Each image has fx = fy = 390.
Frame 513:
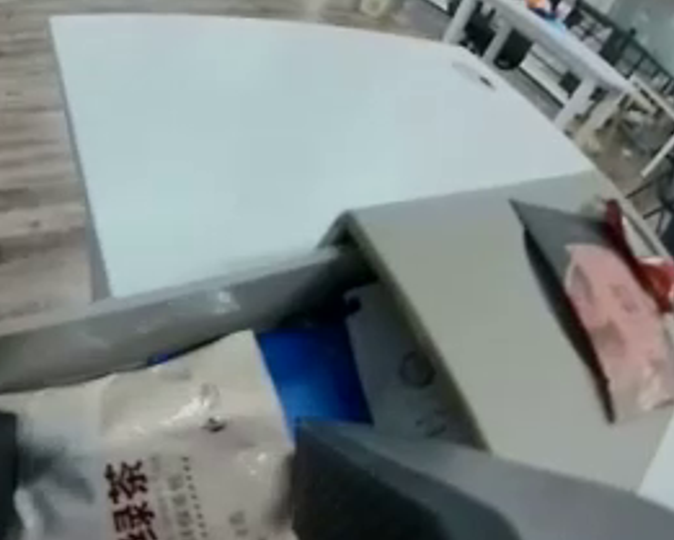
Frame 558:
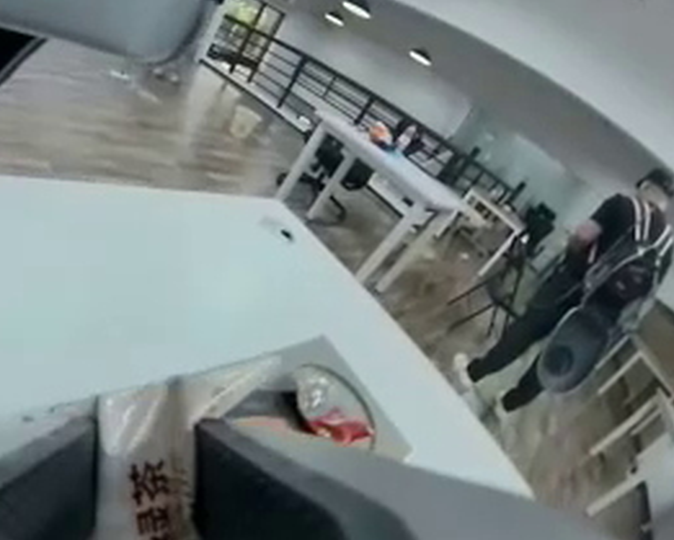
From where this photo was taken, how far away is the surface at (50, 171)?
From the viewpoint of this photo, the surface at (50, 171) is 1455 mm away.

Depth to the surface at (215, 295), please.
The surface at (215, 295) is at a depth of 398 mm.

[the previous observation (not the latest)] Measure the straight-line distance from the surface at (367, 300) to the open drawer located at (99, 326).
The distance of the surface at (367, 300) from the open drawer located at (99, 326) is about 89 mm.

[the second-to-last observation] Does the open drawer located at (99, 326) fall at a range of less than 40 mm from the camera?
no

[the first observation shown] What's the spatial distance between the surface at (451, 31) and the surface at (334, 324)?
Measured in 3D, the distance from the surface at (451, 31) to the surface at (334, 324) is 2256 mm.

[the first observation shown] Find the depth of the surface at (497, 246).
The camera sees the surface at (497, 246) at a depth of 142 mm.

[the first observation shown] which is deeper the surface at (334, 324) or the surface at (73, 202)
Between the surface at (73, 202) and the surface at (334, 324), the one that lies farther from the camera is the surface at (73, 202).

